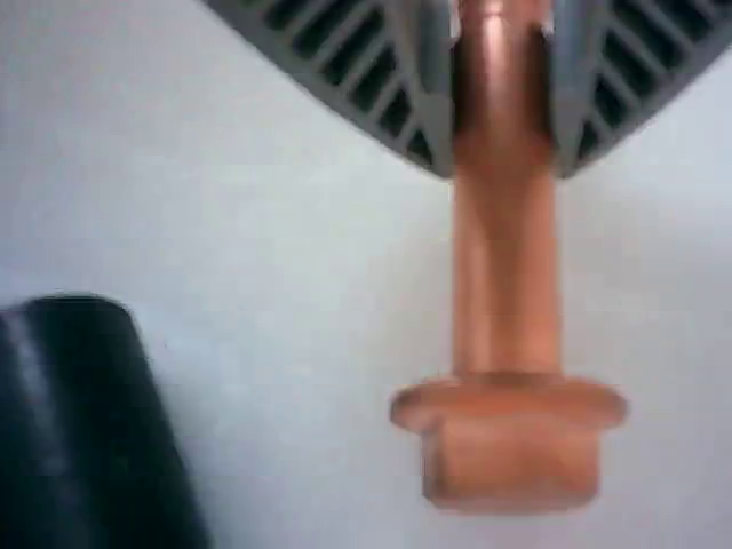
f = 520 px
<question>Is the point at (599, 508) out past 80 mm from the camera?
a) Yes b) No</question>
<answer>a) Yes</answer>
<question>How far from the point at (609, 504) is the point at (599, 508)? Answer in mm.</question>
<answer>3 mm.</answer>
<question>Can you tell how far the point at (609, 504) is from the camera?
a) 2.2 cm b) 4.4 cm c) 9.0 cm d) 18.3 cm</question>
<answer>d) 18.3 cm</answer>
